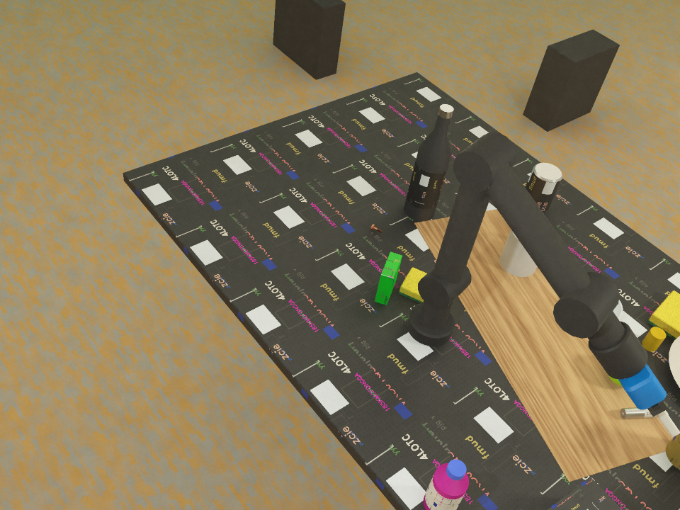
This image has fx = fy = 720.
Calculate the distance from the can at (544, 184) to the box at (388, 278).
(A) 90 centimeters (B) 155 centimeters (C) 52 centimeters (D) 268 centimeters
C
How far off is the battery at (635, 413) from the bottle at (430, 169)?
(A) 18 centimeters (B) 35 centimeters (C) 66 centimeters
C
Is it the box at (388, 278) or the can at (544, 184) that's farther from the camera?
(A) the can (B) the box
A
